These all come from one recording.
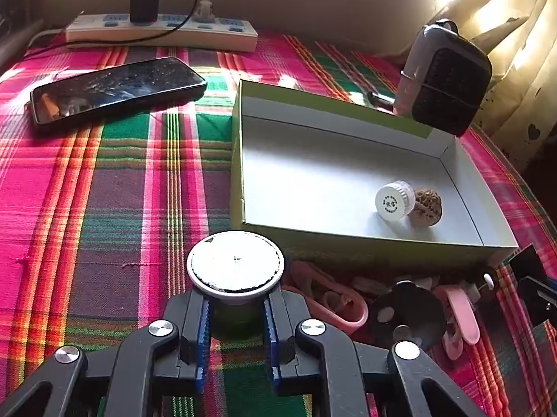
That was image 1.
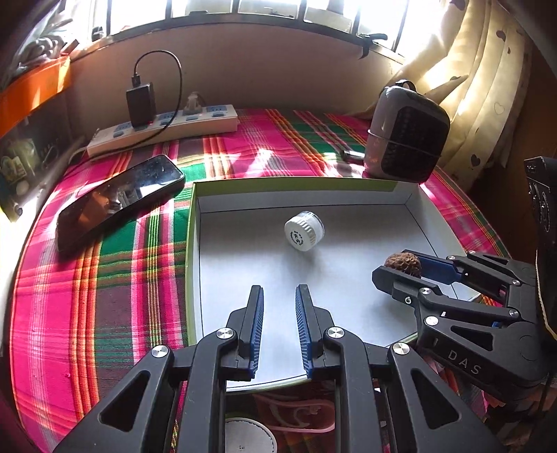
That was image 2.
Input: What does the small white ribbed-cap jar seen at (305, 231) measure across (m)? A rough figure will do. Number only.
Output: 0.03
